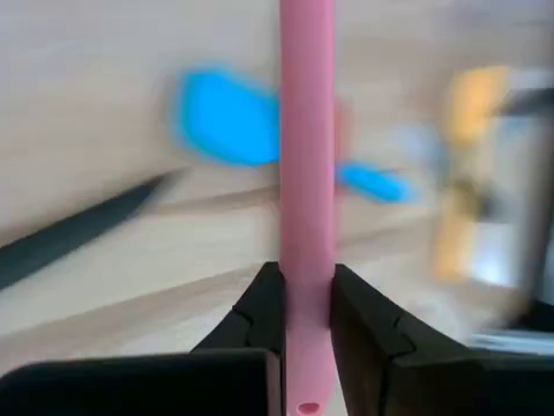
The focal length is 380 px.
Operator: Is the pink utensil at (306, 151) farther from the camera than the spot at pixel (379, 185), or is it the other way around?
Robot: The spot at pixel (379, 185).
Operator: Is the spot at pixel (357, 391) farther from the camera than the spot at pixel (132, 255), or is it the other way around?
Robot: The spot at pixel (132, 255).
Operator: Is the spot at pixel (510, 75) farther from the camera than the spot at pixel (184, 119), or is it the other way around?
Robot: The spot at pixel (510, 75).
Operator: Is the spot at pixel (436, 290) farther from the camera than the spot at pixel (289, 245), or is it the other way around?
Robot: The spot at pixel (436, 290).
